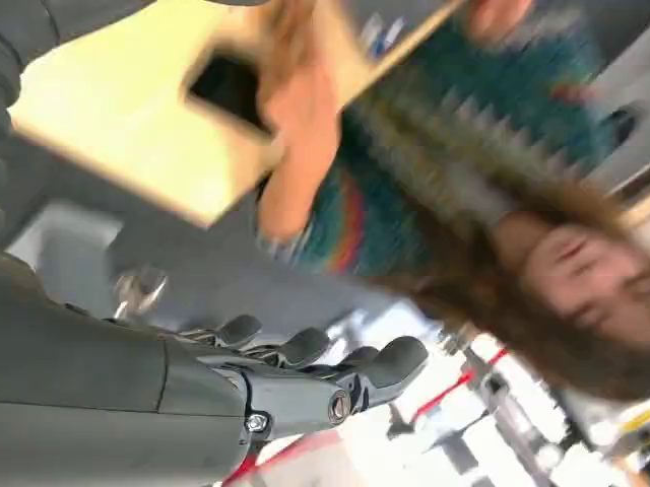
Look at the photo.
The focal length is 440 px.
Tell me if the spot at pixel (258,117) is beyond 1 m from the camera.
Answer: no
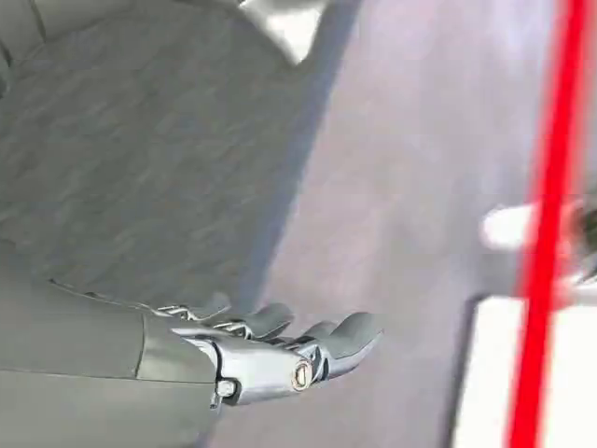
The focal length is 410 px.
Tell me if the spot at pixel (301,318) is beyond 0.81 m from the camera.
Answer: yes
